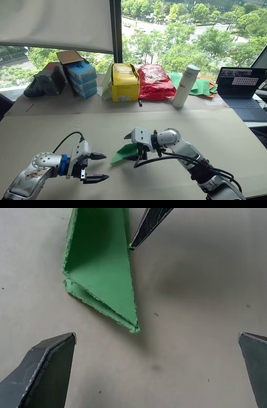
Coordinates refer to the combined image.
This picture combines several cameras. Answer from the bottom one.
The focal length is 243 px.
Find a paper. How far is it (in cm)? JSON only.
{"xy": [99, 259], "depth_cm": 13.3}
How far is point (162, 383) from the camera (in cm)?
12.5
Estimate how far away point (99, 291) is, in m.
0.121
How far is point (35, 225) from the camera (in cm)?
16.2
